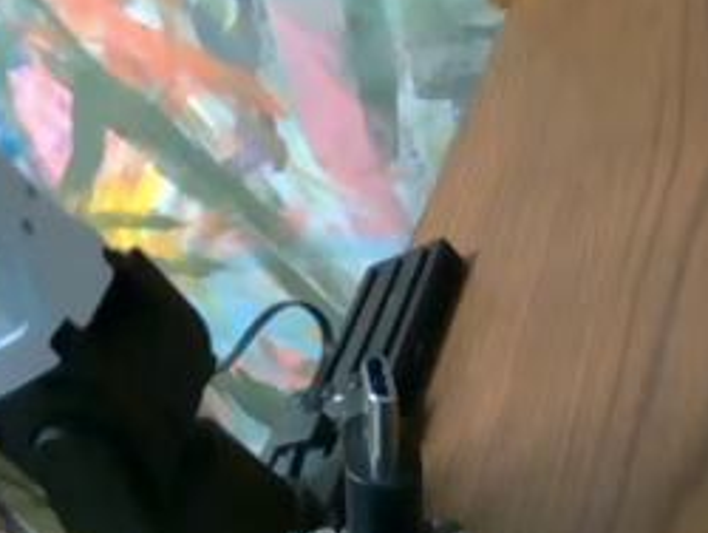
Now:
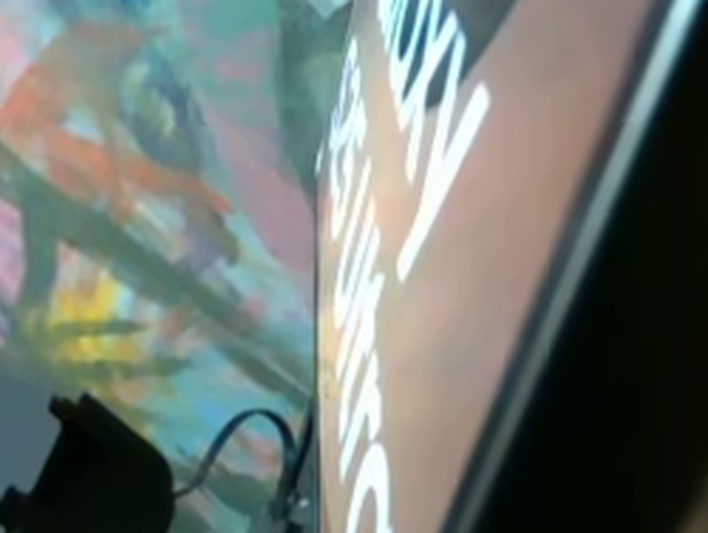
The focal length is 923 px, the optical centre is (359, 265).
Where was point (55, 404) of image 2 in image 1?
[107, 251]
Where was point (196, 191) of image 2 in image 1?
[251, 90]
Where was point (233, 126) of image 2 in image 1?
[296, 27]
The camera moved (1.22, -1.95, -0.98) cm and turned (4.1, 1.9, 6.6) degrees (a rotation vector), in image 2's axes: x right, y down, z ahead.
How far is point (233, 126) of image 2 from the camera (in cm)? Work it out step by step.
Same point in image 1: (296, 27)
Lens distortion: small
Without the rotation = (296, 27) rotated by (-4.1, -1.9, -6.6) degrees = (244, 106)
Parallax in y = 106 − 126 = -20 px
Pixels from centre = 106 − 265 = -159 px
Depth = (focal length × move down − pixels from centre × move ahead) / parallax = (923 × (-1.95) − (-159) × (-0.98)) / (-20) = (-1799.85 − 155.82) / (-20) = -1955.67 / (-20) = 97.8 cm
